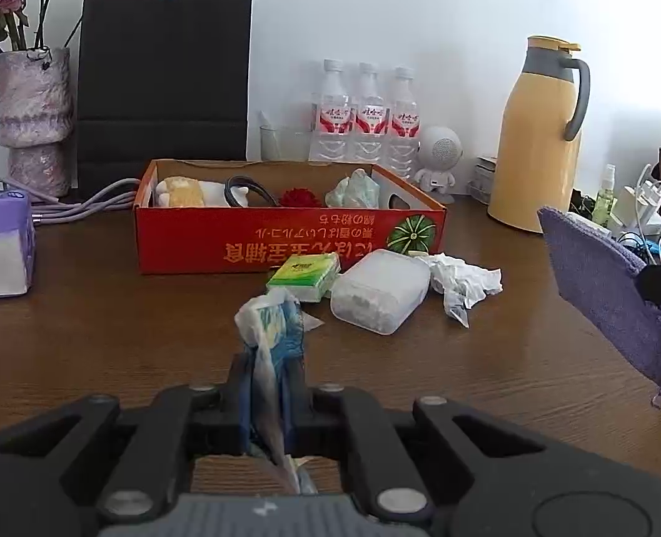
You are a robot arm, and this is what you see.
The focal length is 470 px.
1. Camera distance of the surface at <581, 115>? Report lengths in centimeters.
59.5 centimeters.
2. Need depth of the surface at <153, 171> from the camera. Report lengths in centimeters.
56.1 centimeters.
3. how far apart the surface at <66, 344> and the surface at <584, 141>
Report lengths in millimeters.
1047 millimeters.
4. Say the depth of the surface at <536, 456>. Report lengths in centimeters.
7.0 centimeters.
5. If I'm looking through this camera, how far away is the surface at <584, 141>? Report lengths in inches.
36.3 inches.
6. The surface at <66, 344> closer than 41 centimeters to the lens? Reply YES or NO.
YES.
